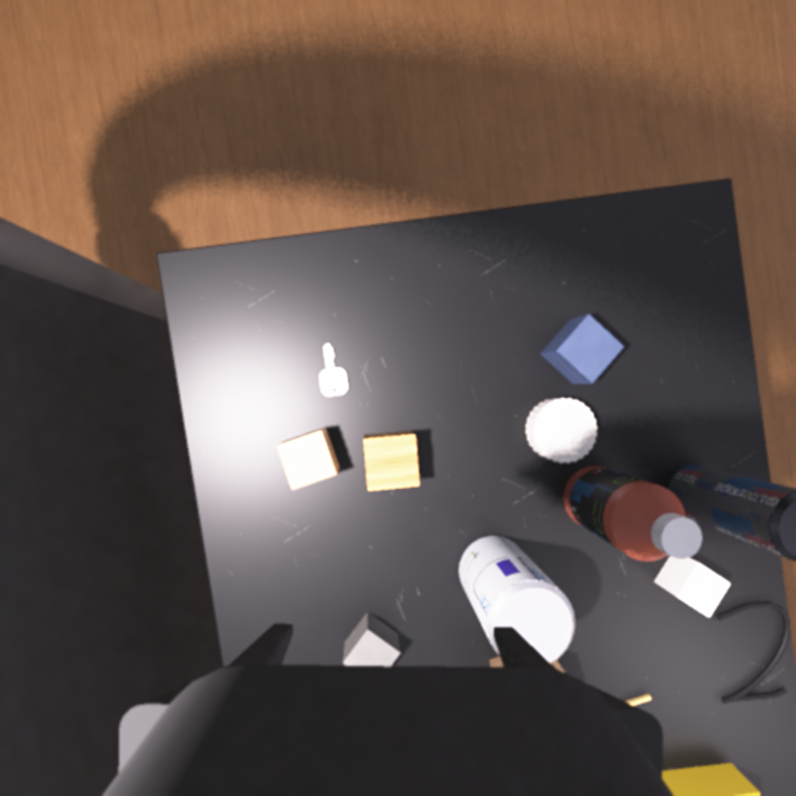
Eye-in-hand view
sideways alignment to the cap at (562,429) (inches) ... right: 6.1
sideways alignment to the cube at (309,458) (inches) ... left: 2.9
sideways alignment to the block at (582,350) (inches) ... right: 6.6
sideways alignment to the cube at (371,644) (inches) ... left: 0.8
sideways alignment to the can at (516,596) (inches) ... right: 3.5
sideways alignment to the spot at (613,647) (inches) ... right: 8.6
